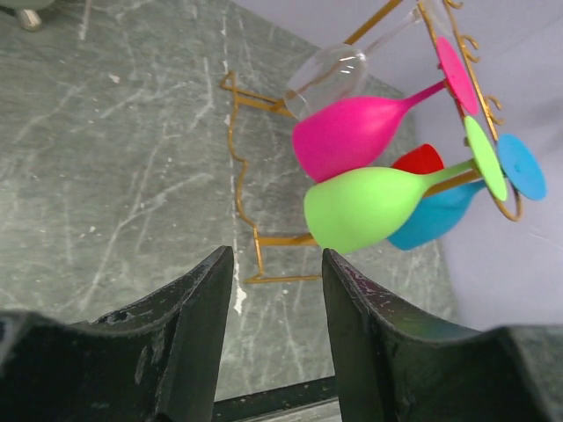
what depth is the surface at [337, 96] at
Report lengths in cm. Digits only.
39.1

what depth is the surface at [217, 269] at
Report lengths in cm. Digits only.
12.0

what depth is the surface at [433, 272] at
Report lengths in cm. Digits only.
80.6

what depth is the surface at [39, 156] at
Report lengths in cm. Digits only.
39.2

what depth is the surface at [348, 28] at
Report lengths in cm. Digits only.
77.0

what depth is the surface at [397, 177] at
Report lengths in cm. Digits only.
31.6

